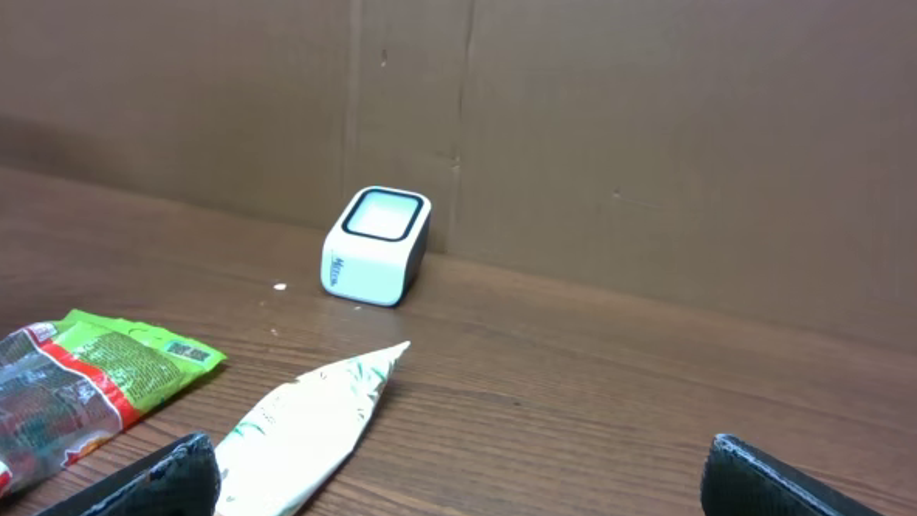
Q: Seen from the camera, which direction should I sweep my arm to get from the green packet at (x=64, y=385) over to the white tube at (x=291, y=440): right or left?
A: right
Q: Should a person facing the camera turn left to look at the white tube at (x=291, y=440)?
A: no
